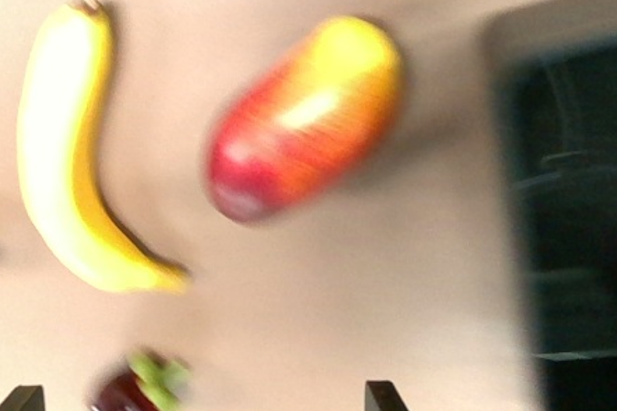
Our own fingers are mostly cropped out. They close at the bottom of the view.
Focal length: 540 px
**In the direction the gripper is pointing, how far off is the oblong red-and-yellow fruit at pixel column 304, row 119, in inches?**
3.5 in along the approach axis.

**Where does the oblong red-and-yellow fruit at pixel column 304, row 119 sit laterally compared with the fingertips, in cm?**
It's 3.8 cm to the right.

